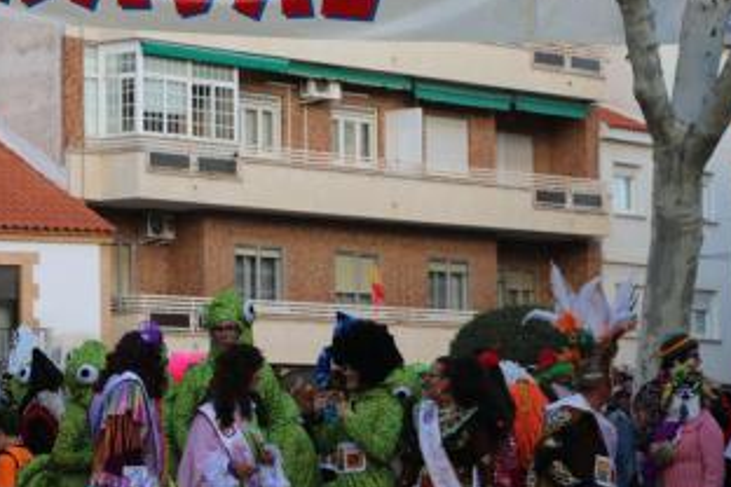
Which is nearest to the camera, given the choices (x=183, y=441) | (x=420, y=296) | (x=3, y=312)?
(x=183, y=441)

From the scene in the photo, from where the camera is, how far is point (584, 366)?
1522cm

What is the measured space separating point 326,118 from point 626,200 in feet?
35.8

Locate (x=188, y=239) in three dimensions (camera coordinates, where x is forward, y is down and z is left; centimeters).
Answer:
(5284, -8, 380)

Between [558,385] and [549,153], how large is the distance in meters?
46.2

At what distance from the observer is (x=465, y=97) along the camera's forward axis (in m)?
57.2

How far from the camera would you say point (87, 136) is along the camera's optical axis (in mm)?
51396

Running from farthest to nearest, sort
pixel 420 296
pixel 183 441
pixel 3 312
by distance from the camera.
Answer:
pixel 420 296 > pixel 3 312 > pixel 183 441

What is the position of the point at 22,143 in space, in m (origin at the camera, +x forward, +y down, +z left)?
(51.00, -2.07, 7.12)

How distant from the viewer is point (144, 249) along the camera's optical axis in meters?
52.4

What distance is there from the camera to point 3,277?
4826 cm

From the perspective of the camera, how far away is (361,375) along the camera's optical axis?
14.6 m

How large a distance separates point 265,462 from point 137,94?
37482 millimetres

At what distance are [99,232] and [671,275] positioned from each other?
3427 centimetres

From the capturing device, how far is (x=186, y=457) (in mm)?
14268

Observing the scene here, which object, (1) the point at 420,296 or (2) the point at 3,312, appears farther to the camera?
(1) the point at 420,296

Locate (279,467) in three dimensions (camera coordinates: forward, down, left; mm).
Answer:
(14695, 1337, 511)

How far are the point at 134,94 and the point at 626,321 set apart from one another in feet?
121

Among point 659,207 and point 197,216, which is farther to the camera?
point 197,216

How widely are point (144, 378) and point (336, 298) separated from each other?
136 ft

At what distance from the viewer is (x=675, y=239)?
15.8 meters

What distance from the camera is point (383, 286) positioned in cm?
5619

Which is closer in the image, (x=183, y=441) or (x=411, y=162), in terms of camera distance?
(x=183, y=441)
